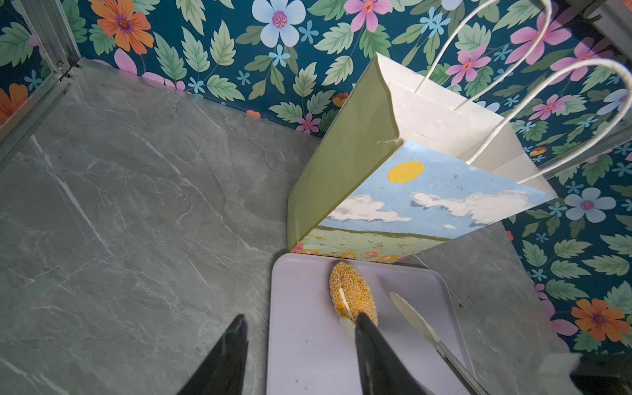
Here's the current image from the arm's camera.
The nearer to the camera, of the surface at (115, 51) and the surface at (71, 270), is the surface at (71, 270).
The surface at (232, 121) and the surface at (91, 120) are two hundred twenty-two millimetres apart.
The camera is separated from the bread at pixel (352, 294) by three hundred twenty-nine millimetres.
